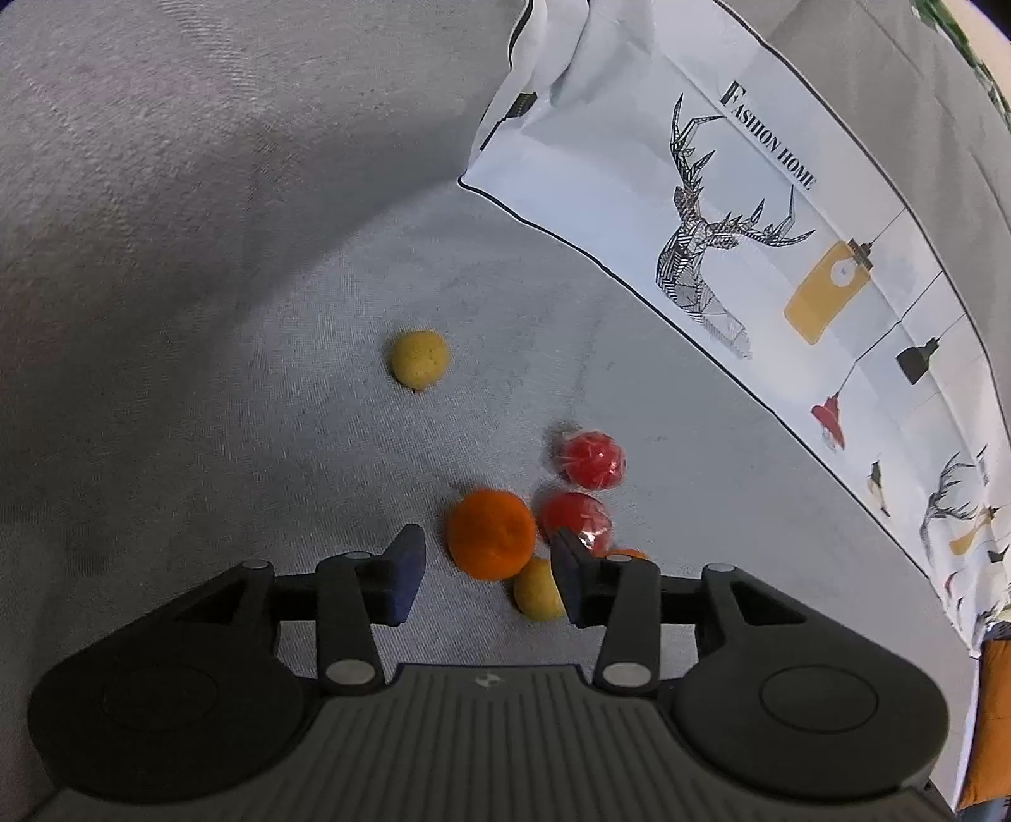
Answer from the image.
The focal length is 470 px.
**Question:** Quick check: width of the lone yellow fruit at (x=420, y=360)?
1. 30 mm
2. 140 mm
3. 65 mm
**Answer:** 1

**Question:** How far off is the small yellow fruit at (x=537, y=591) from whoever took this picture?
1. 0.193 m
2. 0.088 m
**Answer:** 1

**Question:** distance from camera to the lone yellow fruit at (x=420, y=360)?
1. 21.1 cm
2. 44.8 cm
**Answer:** 1

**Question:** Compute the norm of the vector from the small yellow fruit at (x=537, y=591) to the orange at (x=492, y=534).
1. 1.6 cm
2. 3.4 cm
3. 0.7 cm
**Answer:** 2

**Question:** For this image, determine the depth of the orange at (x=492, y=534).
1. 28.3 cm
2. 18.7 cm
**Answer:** 2

